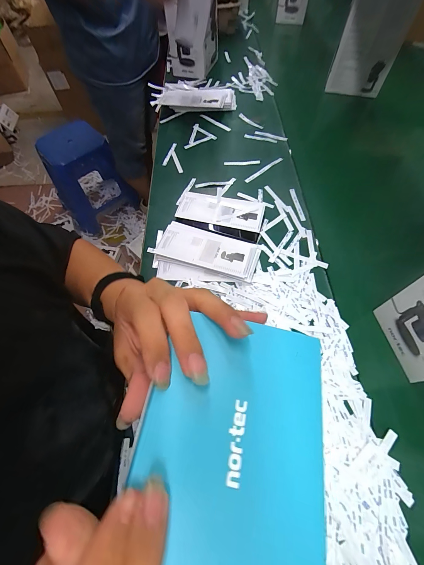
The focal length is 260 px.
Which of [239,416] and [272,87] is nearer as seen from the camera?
[239,416]

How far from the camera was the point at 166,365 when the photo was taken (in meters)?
0.176

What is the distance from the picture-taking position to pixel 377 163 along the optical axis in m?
1.221

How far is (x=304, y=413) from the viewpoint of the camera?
0.565 ft

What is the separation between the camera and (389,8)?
0.602m

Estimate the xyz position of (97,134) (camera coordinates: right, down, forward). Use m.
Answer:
(-0.562, -0.728, 1.198)

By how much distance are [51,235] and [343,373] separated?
46.4 cm

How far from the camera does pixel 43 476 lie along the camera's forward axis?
0.772ft

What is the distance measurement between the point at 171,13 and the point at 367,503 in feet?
3.472

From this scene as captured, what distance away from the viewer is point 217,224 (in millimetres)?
538

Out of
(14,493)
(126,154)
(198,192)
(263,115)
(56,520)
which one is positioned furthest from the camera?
(126,154)

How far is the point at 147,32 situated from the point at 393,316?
1.016 meters

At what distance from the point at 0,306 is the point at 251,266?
0.382 meters

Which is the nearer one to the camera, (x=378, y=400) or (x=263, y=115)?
(x=378, y=400)

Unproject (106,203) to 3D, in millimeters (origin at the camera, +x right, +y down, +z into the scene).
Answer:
(-682, -518, 1627)

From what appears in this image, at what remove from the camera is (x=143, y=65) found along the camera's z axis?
2.708ft

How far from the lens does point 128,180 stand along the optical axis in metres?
1.303

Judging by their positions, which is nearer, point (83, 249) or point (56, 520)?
point (56, 520)

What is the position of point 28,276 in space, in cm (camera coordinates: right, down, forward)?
(-18.8, -0.7, 26.3)

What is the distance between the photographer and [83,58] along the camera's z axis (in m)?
0.752

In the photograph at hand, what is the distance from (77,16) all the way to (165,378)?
0.964m

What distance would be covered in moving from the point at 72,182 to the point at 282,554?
1.379m

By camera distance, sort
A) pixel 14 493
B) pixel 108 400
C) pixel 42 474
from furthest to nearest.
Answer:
pixel 108 400 > pixel 42 474 > pixel 14 493
